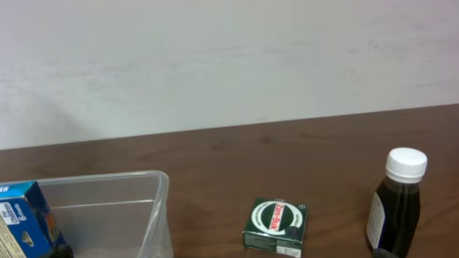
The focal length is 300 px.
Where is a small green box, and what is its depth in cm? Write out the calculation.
Position in the image: (276, 222)
Edge pixels: (248, 220), (304, 231)
Apparent size = √((304 - 248)² + (231 - 220)²) = 57 px
True size ≈ 6.0 cm
Distance = focal length × true size / apparent size = 300 × 6.0 / 57 = 31.6 cm
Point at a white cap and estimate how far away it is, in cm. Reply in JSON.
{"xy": [406, 165], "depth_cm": 24.7}
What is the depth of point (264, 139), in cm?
54.3
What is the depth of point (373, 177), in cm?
41.4
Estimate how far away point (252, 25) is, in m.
0.52
